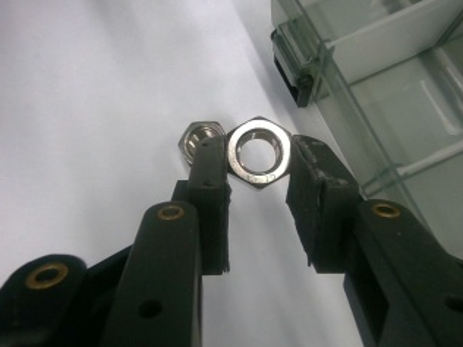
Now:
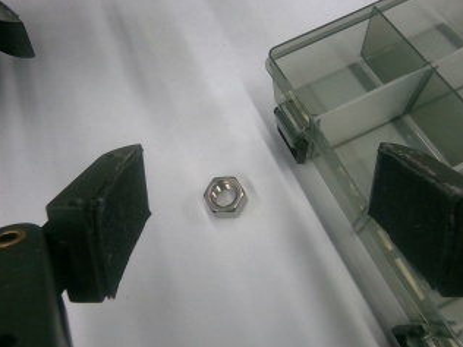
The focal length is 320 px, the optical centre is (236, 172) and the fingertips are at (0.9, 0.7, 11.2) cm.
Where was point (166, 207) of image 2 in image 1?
[134, 157]
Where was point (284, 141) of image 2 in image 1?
[283, 77]
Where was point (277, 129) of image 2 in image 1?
[274, 61]
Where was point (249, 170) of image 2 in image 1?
[236, 113]
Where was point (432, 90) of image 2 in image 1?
out of view
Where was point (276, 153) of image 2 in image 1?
[271, 91]
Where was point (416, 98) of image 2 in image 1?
[460, 23]
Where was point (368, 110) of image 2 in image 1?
[393, 37]
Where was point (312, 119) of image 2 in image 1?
[323, 46]
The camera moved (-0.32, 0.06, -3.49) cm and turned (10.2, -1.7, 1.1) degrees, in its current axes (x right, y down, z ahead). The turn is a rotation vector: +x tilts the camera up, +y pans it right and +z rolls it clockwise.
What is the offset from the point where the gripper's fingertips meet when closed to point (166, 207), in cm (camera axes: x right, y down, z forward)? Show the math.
Match in image 1: (134, 157)
Lens distortion: small
Corrected for the turn = (134, 157) rotated by (-10.2, 1.7, -1.1) degrees = (144, 216)
Shift in x = 144 - 166 = -22 px
Pixels from centre = 144 - 236 = -92 px
Depth = (focal length · move right - pixels from centre · move ahead) / shift = (320 · (-0.32) - (-92) · (-3.49)) / (-22) = (-102.4 - 321.08) / (-22) = -423.48 / (-22) = 19.2 cm
Right of the camera = (x - centre x) · depth / focal length = (166 - 236) · 19.2 / 320 = -4.2 cm
Down from the camera = (y - centre y) · depth / focal length = (207 - 172) · 19.2 / 320 = 2.1 cm
From the fingertips = (right, down, depth) - fingertips = (-4.2, 2.1, 19.2) - (0.9, 0.7, 11.2) = (-5.1, 1.4, 8.0) cm
Between the fingers? no
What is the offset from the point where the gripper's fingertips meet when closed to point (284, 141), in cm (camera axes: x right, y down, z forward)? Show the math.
Match in image 1: (283, 77)
Lens distortion: small
Corrected for the turn = (283, 77) rotated by (-10.2, 1.7, -1.1) degrees = (290, 135)
Shift in x = 290 - 284 = 6 px, too small to triangulate
Depth ≈ 18.4 cm
Right of the camera = (x - centre x) · depth / focal length = (284 - 236) · 18.4 / 320 = 2.8 cm
Down from the camera = (y - centre y) · depth / focal length = (141 - 172) · 18.4 / 320 = -1.8 cm
From the fingertips = (right, down, depth) - fingertips = (2.8, -1.8, 18.4) - (0.9, 0.7, 11.2) = (1.9, -2.5, 7.2) cm
Between the fingers? no
